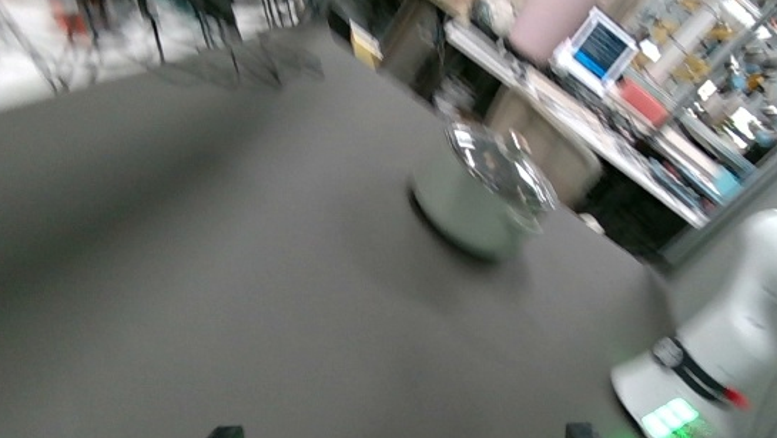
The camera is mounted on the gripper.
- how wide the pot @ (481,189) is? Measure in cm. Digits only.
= 22.7
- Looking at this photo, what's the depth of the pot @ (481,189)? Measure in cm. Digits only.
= 91.4
